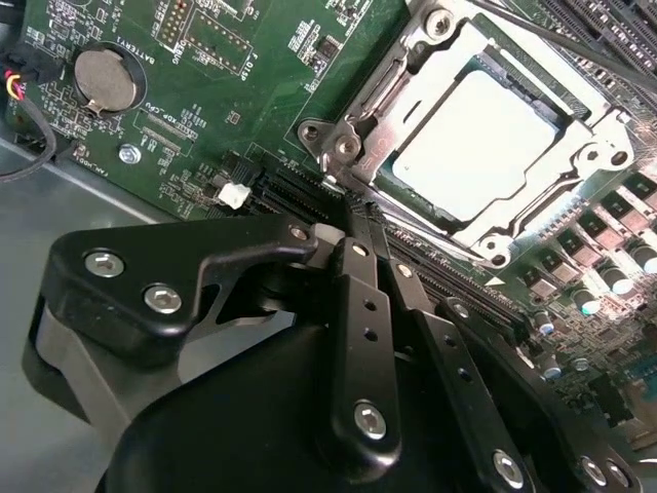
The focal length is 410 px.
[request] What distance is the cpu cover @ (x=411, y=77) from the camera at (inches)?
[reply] approximately 4.9 inches
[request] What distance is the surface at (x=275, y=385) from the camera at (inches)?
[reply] approximately 2.7 inches
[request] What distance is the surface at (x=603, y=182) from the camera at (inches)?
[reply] approximately 5.8 inches
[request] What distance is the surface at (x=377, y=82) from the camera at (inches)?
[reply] approximately 5.1 inches
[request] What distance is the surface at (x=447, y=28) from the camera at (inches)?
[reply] approximately 4.6 inches
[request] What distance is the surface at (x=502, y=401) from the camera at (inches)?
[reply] approximately 3.8 inches
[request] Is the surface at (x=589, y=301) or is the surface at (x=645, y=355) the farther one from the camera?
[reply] the surface at (x=645, y=355)
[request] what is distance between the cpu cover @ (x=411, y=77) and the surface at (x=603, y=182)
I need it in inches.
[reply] approximately 3.3 inches
